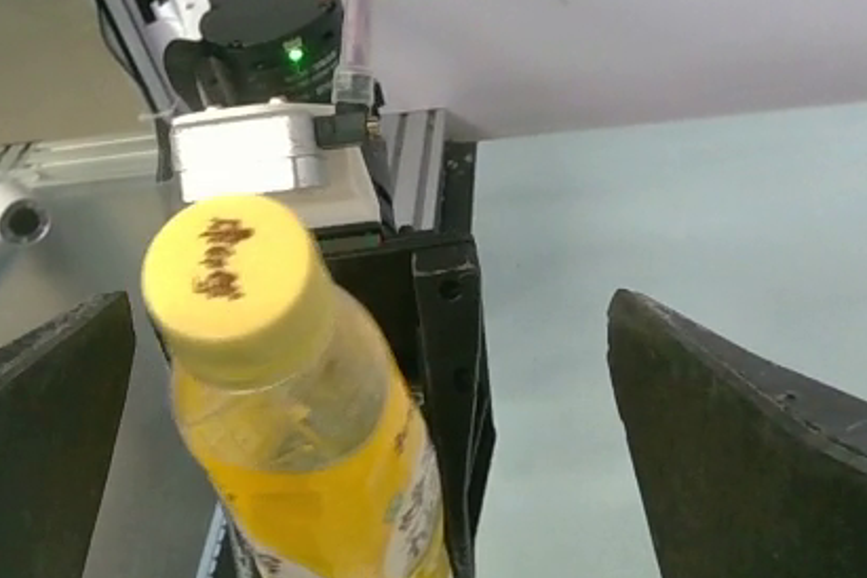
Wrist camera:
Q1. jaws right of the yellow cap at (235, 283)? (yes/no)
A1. yes

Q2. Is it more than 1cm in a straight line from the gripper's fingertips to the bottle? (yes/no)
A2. yes

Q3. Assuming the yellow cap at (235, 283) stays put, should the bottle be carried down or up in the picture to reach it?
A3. up

